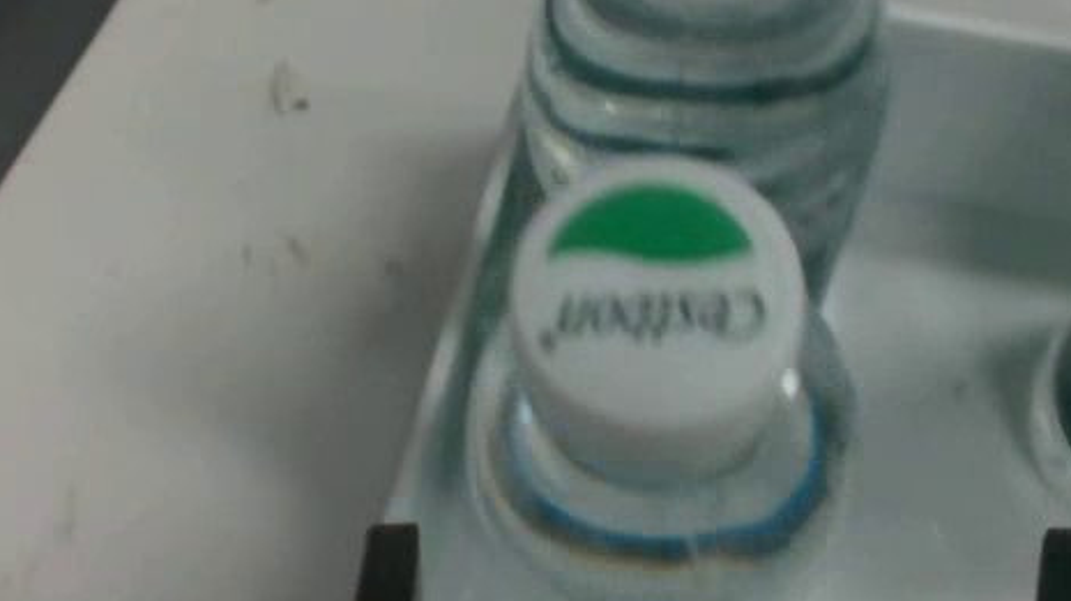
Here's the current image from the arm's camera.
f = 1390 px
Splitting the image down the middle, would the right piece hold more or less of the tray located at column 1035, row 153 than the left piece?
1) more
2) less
1)
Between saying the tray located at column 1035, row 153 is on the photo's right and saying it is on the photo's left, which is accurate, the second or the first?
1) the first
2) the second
1)
